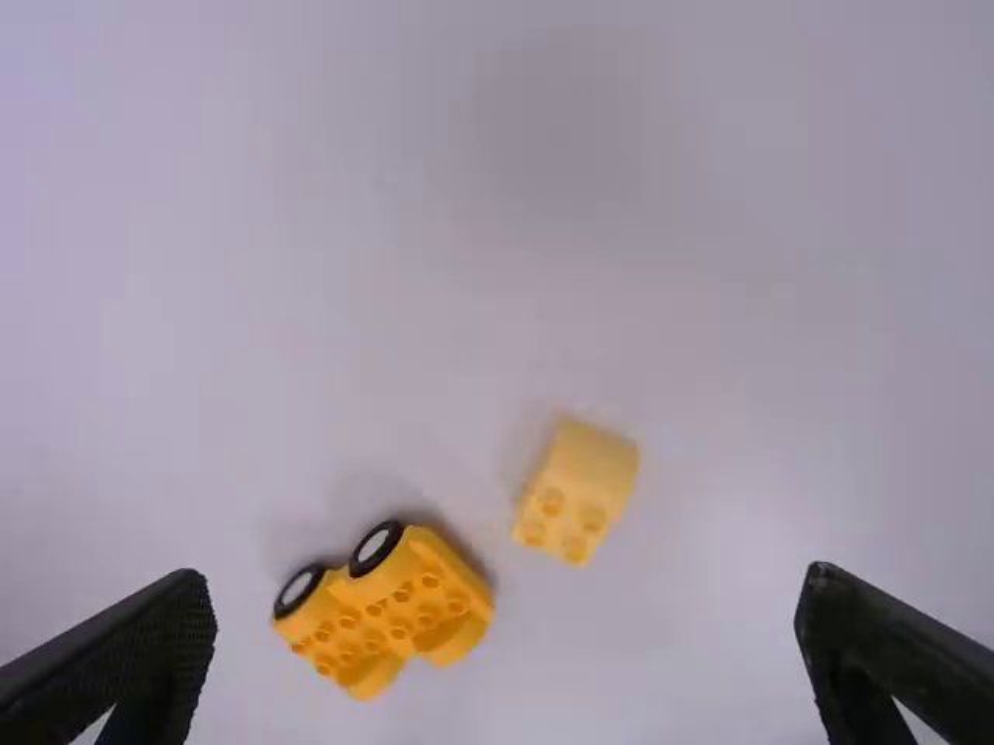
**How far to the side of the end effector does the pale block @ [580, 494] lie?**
2.8 cm to the right.

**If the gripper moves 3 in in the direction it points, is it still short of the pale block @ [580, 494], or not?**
Yes.

